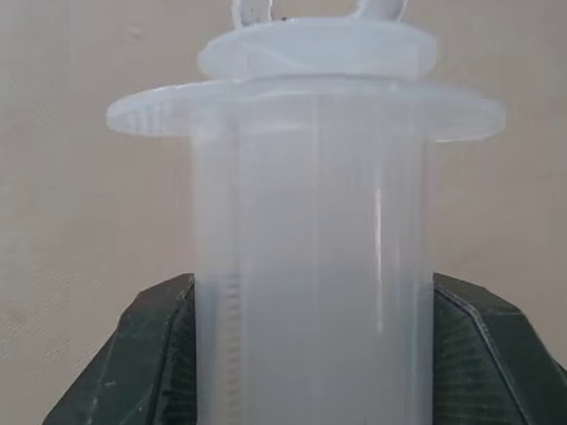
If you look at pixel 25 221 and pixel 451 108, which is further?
pixel 25 221

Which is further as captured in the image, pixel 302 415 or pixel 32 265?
pixel 32 265

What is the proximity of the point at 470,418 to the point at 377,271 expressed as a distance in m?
0.02

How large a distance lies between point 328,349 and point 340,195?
21 mm

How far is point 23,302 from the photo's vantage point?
0.370 feet

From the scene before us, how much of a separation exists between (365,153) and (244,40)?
24 mm

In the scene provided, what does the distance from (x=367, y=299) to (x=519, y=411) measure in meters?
0.02

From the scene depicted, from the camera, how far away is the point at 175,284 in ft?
0.29

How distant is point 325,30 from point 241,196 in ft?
0.09

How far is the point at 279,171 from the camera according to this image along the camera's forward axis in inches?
3.13

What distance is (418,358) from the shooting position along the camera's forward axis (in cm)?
8.1

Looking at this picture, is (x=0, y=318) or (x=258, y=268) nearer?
(x=258, y=268)

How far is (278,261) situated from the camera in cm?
7.8

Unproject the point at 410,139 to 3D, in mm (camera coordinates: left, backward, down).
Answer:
(-18, -83, -10)

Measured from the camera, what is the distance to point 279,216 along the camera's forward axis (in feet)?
0.26

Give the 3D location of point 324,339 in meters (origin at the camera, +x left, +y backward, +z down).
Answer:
(-0.006, -0.076, 0.017)

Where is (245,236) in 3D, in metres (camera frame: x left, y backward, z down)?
(0.005, -0.080, 0.004)

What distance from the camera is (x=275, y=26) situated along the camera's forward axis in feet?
0.27

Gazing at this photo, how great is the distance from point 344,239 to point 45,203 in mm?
72

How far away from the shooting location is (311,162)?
0.259 feet

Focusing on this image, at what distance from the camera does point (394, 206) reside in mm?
81
